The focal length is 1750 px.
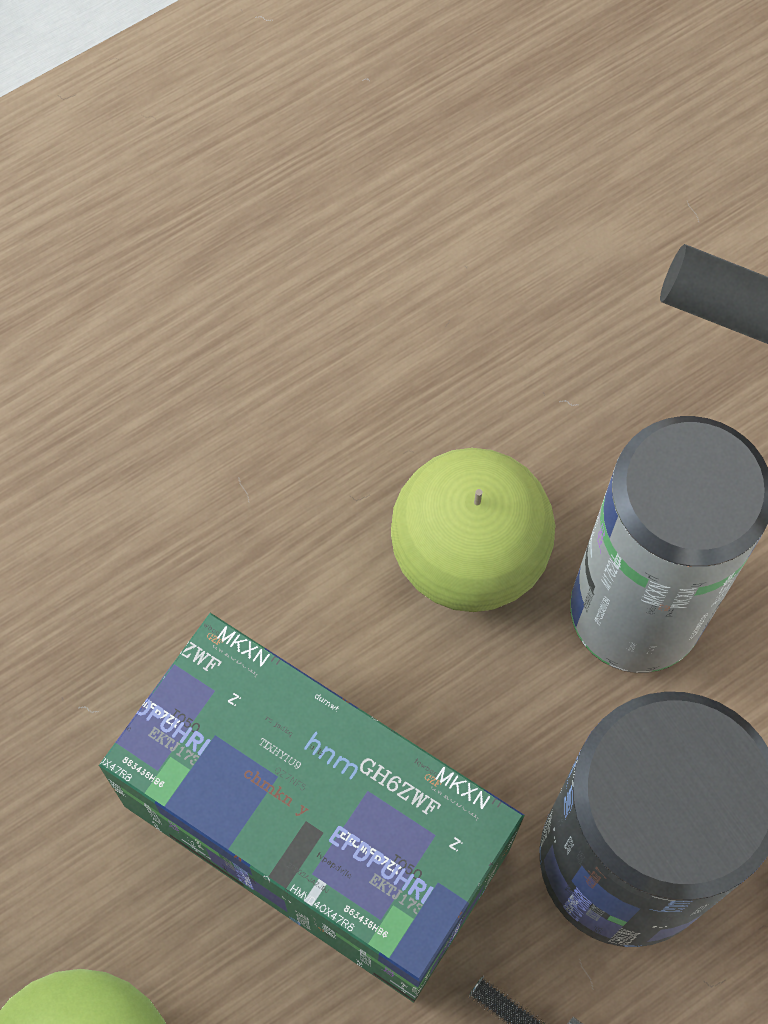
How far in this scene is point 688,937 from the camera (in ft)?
2.125

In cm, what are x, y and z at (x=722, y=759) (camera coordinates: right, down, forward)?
(10.6, 7.8, 54.8)

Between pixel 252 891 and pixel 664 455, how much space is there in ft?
0.735

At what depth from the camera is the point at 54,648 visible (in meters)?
0.685

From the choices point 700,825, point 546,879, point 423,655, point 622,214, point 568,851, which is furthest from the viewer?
point 622,214

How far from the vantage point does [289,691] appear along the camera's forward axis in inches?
23.87

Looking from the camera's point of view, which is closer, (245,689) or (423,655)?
(245,689)

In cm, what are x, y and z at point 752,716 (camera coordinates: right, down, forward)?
(14.3, 7.9, 67.8)

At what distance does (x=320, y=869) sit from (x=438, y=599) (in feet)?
0.409

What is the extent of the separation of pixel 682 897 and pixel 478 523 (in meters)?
0.168

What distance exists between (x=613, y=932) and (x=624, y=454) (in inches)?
6.80

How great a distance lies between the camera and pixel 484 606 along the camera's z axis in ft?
2.174

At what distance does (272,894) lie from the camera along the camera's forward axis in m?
0.613

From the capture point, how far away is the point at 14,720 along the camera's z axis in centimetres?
67.5

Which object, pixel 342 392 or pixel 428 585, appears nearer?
pixel 428 585

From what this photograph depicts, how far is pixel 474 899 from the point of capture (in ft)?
1.991

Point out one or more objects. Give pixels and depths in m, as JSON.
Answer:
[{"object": "box", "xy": [311, 805], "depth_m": 0.592}]

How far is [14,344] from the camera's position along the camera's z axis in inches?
28.86
